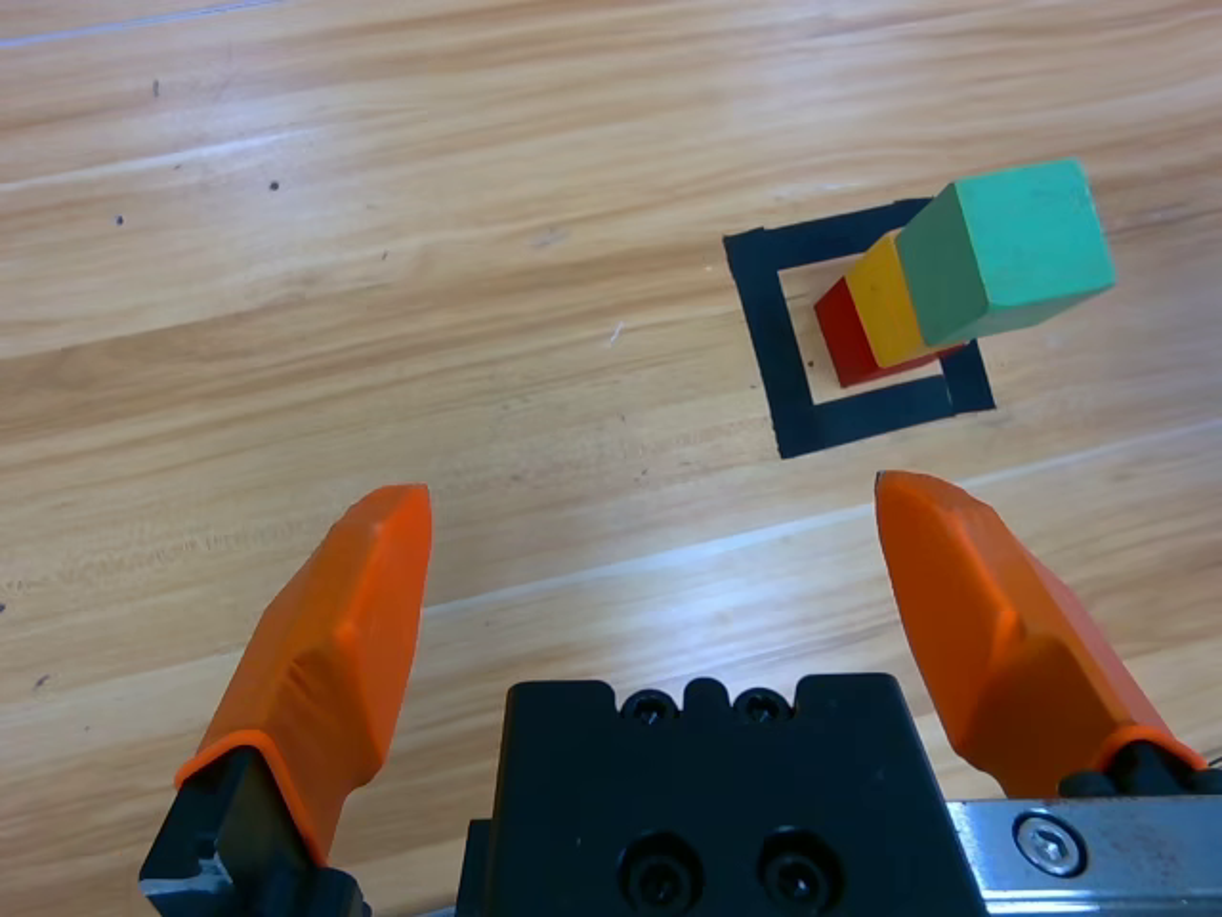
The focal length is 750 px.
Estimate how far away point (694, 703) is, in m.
0.083
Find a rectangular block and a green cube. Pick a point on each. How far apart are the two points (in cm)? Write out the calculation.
Rectangular block: at (875, 277), depth ≈ 27.5 cm
Green cube: at (1007, 249), depth ≈ 21.4 cm
Offset across the image ≈ 1.8 cm
Depth offset = 27.5 − 21.4 = 6.1 cm
Distance = √(offset across the image² + depth offset²) = √(1.8² + 6.1²) = 6.4 cm
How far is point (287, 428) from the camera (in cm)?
31.4
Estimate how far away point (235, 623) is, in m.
0.302
